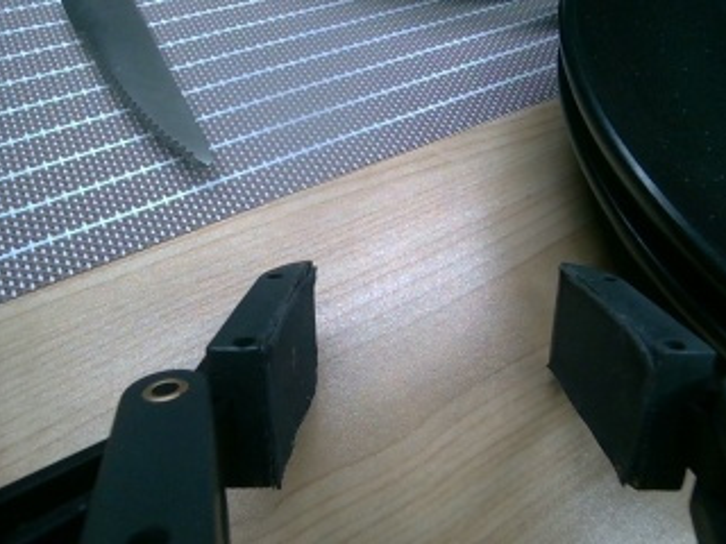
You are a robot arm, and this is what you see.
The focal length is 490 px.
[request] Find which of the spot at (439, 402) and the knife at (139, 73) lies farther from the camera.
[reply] knife at (139, 73)
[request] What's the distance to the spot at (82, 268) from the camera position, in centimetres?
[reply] 11.9
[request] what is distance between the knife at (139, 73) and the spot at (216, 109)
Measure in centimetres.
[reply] 2.7
